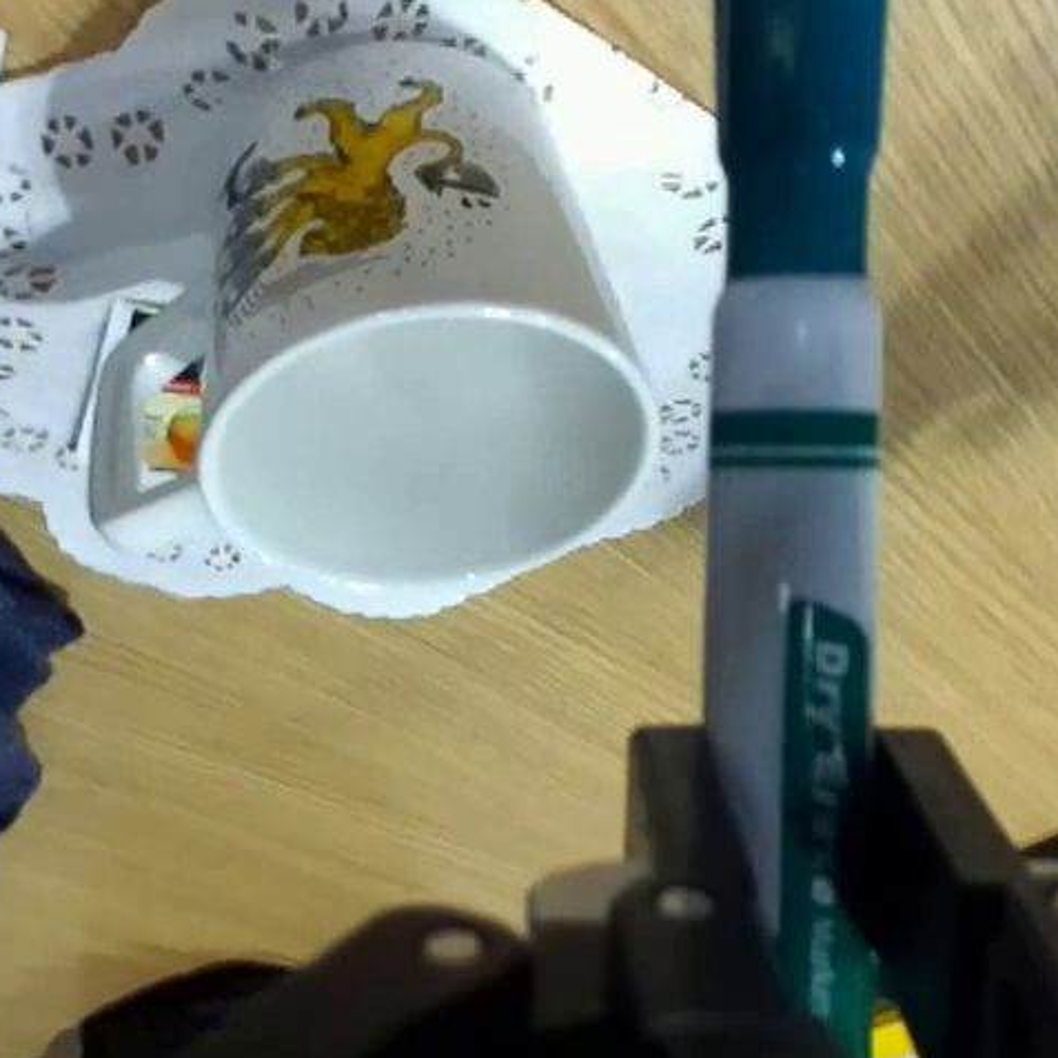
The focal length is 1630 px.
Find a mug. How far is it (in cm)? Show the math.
Position in the image: (420, 380)
Endpoints: (371, 43), (371, 586)
Size in pixels = 586 - 43 = 543 px
Actual size ≈ 11.6 cm
Depth = focal length × actual size / size in pixels = 1630 × 11.6 / 543 = 34.8 cm
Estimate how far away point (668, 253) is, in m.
0.414
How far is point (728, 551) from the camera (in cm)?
16.5
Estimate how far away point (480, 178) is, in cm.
32.0
